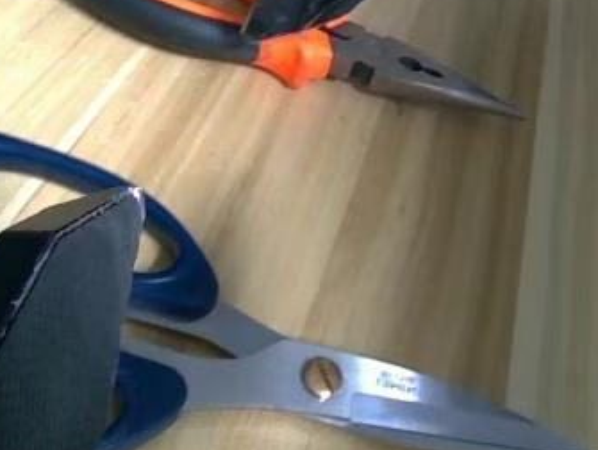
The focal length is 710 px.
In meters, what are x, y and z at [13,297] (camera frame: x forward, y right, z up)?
(0.070, -0.028, -0.007)

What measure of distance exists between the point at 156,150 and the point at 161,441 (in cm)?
8.2

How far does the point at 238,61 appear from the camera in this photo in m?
0.23

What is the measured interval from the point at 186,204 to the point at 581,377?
119 millimetres

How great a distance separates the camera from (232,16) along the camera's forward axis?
0.23m

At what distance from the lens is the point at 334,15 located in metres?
0.23

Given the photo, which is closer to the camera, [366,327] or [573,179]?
[366,327]

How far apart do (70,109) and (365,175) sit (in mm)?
90

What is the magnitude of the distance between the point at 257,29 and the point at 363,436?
0.422ft

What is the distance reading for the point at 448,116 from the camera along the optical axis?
0.24m

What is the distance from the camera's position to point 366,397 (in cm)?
17.1

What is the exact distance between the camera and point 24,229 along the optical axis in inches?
3.17

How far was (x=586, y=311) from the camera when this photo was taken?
0.21 metres

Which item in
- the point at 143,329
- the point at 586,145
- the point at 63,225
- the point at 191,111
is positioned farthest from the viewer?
the point at 586,145

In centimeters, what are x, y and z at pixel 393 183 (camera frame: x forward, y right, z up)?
(22.0, 3.0, 1.3)

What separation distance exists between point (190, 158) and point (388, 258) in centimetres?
6.4

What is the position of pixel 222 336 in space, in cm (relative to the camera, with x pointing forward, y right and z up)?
(17.3, -1.8, -2.6)

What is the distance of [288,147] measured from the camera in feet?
0.71

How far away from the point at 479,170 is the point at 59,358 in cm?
18.1

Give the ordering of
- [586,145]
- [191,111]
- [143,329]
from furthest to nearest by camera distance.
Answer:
[586,145]
[191,111]
[143,329]

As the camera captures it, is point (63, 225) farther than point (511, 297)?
No

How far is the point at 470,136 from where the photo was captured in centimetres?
24.2

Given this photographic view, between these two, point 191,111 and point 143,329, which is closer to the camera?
point 143,329
